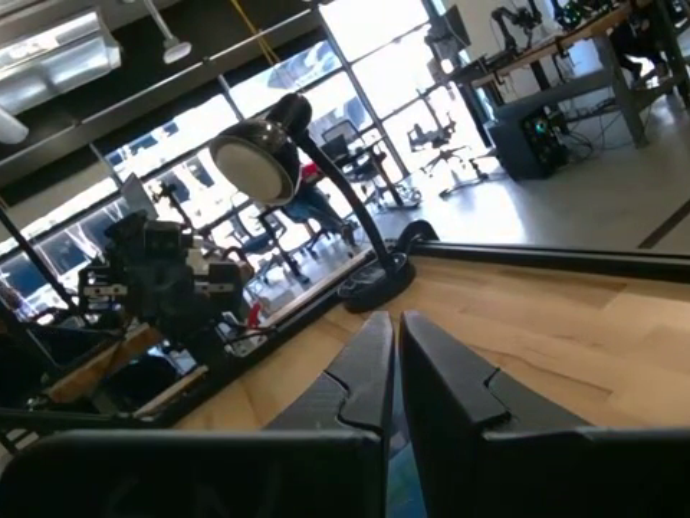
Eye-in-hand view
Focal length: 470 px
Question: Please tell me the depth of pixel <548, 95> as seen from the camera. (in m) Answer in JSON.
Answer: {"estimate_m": 3.340}

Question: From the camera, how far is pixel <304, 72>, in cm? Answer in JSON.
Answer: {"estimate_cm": 416.6}

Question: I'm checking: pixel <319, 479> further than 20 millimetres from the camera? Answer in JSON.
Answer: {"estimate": true}

